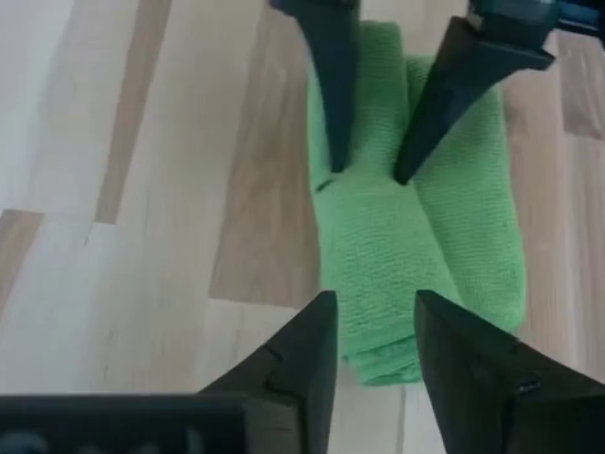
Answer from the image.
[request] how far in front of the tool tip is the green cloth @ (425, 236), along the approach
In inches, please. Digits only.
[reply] 3.4
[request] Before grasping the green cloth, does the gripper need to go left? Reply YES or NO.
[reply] NO
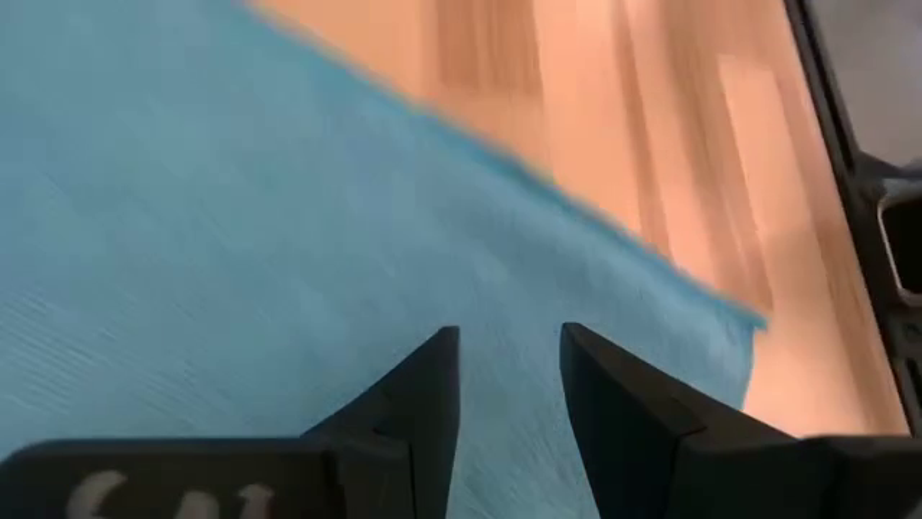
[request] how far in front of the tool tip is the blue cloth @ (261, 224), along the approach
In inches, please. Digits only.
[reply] 1.8
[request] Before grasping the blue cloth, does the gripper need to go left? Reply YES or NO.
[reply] YES
